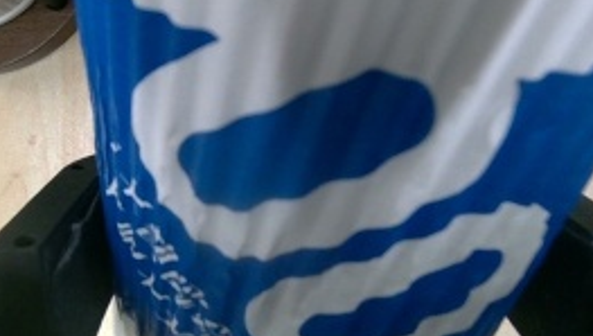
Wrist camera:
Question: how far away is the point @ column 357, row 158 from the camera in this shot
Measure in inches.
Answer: 2.0 inches

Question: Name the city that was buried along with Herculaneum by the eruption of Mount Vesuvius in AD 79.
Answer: Pompeii

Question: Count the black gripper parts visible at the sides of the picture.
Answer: Two

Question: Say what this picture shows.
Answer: A close-up of a ridged blue and white object with printed markings, with black gripper parts on either side and a pale wood-look surface behind.

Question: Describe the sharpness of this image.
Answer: Soft and slightly blurry

